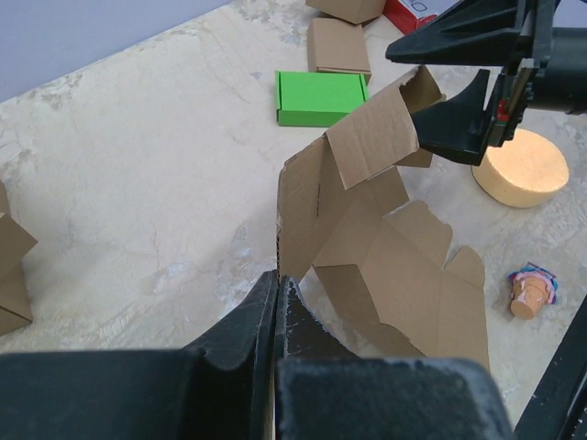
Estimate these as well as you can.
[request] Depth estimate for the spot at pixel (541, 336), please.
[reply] 37.8 cm
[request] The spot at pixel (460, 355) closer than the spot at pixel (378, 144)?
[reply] no
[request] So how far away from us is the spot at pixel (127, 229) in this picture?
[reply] 39.8 cm
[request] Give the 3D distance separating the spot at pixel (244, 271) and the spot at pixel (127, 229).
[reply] 14.2 cm
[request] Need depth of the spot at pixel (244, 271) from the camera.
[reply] 38.6 cm
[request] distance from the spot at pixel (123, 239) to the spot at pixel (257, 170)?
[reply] 17.6 cm
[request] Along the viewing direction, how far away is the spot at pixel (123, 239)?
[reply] 39.2 cm
